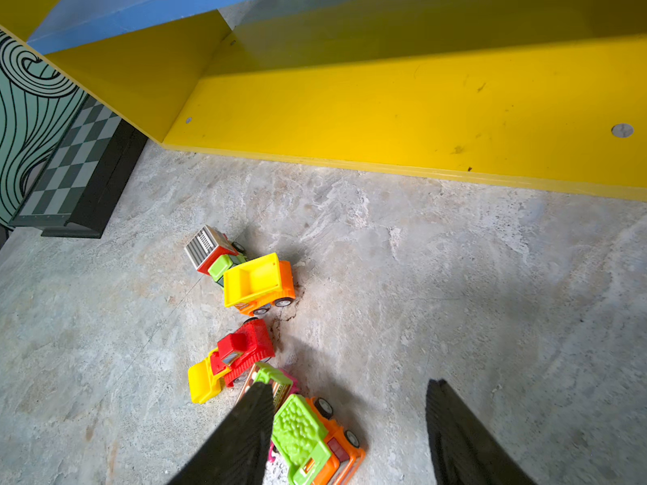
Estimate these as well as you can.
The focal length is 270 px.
Q1. Pick the nearer of point column 445, row 238 and point column 33, row 56.
1. point column 445, row 238
2. point column 33, row 56
A1. 1. point column 445, row 238

Q2. Can you estimate how far point column 461, row 290 is from point column 584, row 163?
1. 0.051 metres
2. 0.098 metres
3. 0.187 metres
A2. 2. 0.098 metres

Q3. Estimate the distance that separates point column 32, row 353 and point column 33, row 56.
1. 0.869 metres
2. 0.490 metres
A3. 2. 0.490 metres

